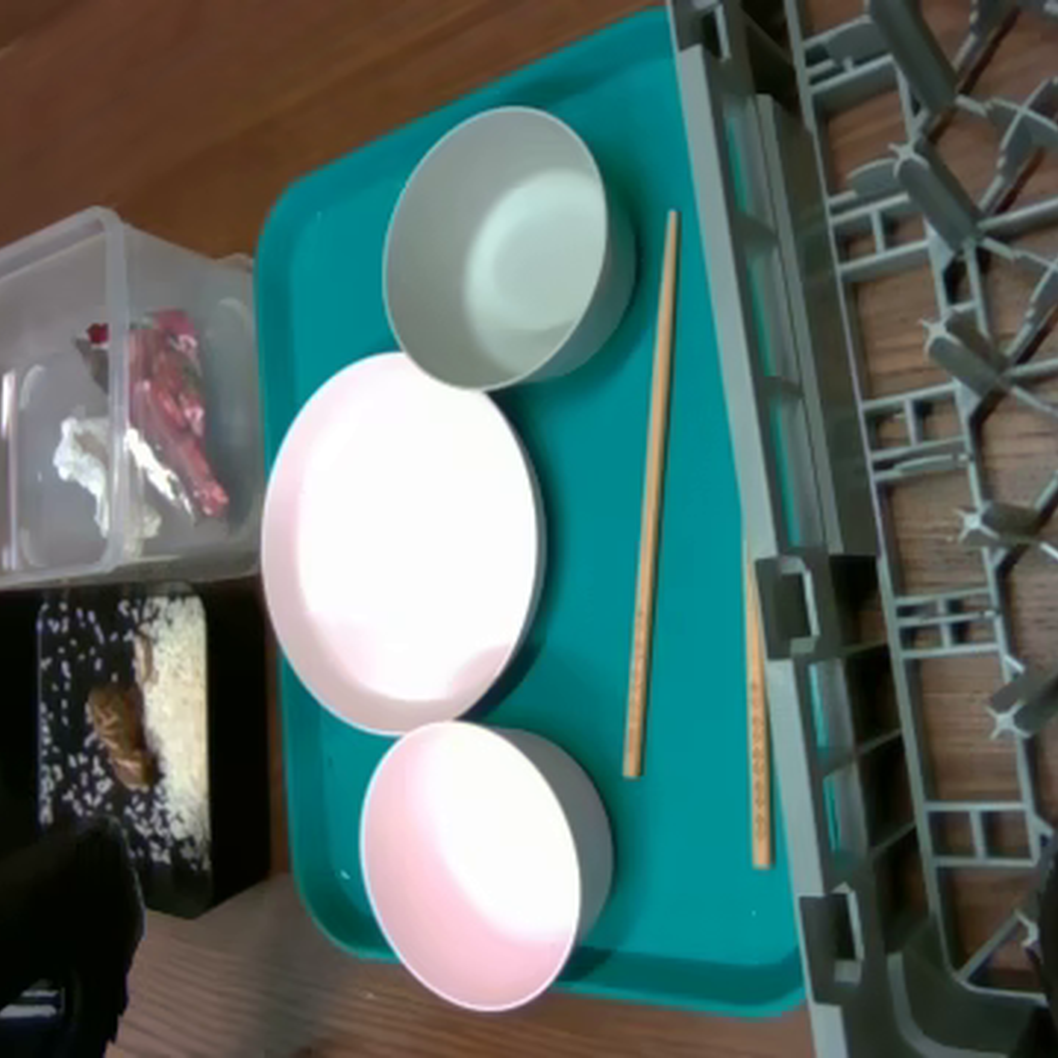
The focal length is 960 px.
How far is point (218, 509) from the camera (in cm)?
51.0
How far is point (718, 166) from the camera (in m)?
0.29
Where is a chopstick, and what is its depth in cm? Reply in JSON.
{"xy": [668, 280], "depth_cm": 40.2}
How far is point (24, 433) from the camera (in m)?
0.70
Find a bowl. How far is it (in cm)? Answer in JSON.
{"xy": [512, 233], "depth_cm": 44.3}
